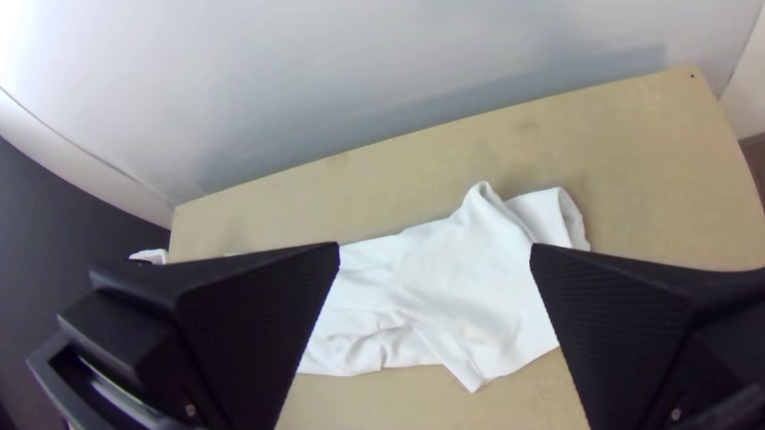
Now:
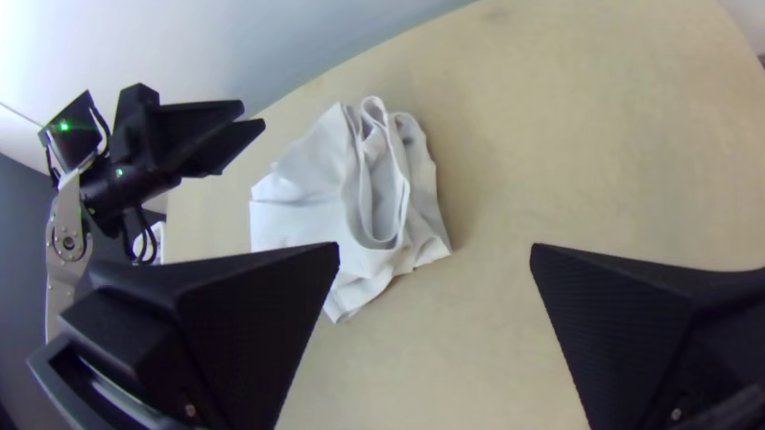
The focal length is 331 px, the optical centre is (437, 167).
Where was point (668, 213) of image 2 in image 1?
hidden
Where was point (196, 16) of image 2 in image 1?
[218, 61]
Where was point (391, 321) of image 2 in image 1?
[404, 392]
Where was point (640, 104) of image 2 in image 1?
[642, 229]
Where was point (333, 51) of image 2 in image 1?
[353, 114]
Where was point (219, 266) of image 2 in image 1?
on the gripper
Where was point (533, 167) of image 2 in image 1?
hidden
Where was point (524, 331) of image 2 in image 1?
[519, 410]
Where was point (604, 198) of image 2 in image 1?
hidden
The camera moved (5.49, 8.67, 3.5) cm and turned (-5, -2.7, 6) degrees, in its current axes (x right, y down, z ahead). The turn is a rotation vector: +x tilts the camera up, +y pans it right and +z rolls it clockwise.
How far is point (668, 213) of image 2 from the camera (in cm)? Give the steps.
In image 1: hidden, so can't triangulate
Depth by eye ≈ 25.9 cm
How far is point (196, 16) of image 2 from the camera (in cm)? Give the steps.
In image 1: (218, 61)
Lens distortion: too large to triangulate
Depth by eye ≈ 43.2 cm
